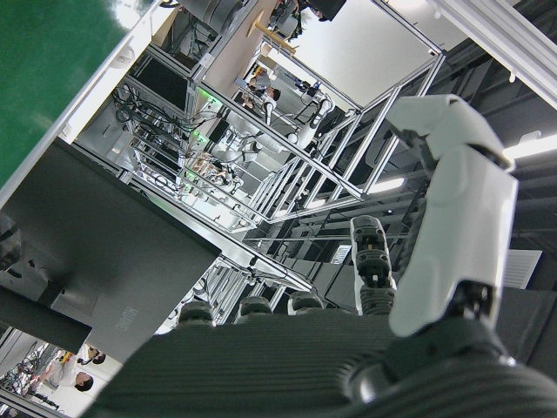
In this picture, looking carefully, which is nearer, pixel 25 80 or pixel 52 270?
pixel 25 80

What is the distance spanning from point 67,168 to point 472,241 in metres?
0.435

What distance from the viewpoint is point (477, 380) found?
0.064 m

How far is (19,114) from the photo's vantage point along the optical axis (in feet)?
0.586

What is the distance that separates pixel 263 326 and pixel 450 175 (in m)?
0.052

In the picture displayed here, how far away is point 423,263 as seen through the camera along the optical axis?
0.079m

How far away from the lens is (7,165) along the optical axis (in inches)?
7.61

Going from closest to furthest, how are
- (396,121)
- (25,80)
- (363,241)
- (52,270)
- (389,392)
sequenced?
1. (389,392)
2. (396,121)
3. (25,80)
4. (363,241)
5. (52,270)

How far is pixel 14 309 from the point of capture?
1.754ft

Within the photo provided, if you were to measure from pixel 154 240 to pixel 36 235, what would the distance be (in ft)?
0.641

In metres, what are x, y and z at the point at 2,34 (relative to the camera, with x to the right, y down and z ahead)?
(-0.097, -0.062, 0.141)

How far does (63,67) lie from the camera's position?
0.615ft

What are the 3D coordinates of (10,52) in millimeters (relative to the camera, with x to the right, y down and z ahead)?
(-101, -59, 150)

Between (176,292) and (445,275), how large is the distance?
0.465 metres

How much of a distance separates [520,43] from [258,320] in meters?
0.604

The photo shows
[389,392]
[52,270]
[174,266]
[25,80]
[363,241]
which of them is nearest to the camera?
[389,392]

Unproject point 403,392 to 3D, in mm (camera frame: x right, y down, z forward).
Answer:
(21, 30, 68)

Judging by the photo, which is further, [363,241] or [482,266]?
[363,241]

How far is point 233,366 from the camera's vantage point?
80 millimetres

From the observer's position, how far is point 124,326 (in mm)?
618

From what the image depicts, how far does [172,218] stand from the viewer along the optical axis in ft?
1.410

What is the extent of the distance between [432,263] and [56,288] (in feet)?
2.046
